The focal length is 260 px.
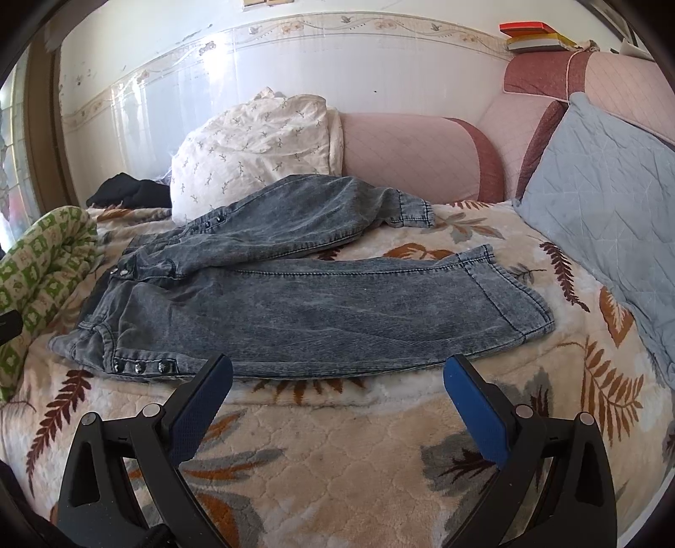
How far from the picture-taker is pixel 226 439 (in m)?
0.159

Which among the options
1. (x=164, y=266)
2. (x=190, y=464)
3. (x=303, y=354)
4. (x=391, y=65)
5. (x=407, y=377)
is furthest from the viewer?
(x=391, y=65)

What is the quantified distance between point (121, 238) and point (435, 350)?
67.6 centimetres

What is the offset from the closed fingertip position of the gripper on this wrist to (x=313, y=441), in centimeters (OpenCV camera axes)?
(-1.8, 8.0, 3.3)

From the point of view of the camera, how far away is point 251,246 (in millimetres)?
340

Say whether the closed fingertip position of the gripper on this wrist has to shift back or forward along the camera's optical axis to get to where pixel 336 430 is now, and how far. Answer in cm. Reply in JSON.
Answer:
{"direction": "forward", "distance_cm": 4.0}

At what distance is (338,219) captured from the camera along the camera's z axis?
389mm

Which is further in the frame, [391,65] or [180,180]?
[391,65]

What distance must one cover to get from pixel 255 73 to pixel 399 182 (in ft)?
1.945

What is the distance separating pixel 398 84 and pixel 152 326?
0.868 m

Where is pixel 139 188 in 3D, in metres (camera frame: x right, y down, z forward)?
(-0.515, -0.244, 0.504)

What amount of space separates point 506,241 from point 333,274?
12.31 inches

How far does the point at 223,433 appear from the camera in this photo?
164 millimetres

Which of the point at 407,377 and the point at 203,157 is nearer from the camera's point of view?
the point at 407,377

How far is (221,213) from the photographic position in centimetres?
44.2

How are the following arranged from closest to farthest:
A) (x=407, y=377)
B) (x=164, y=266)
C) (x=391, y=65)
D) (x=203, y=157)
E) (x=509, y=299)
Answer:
(x=407, y=377) → (x=509, y=299) → (x=164, y=266) → (x=203, y=157) → (x=391, y=65)

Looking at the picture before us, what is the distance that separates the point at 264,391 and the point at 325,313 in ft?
0.353

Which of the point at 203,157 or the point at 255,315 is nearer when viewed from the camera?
the point at 255,315

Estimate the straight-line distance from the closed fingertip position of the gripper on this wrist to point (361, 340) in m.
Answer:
0.111

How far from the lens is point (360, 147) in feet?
1.676

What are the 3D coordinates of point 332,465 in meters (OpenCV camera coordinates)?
(-0.002, 0.127, 0.146)

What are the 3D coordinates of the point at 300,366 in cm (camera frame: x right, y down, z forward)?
(-2.9, 6.9, 20.0)

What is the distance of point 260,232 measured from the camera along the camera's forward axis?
0.425 m

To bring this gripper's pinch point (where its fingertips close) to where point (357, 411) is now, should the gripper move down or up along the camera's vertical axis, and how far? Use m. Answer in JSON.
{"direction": "down", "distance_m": 0.064}

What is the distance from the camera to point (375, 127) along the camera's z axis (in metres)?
0.519

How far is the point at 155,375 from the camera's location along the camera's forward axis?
0.185 meters

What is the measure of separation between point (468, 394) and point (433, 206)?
51.0 cm
